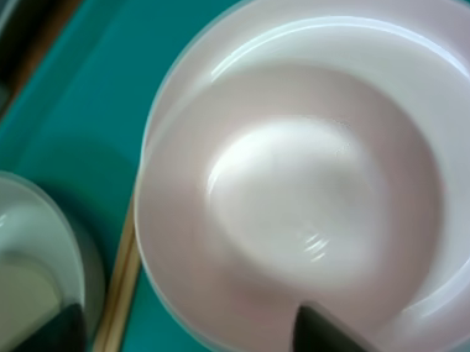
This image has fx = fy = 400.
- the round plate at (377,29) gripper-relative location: Right: 9 centimeters, up: 6 centimeters, forward: 14 centimeters
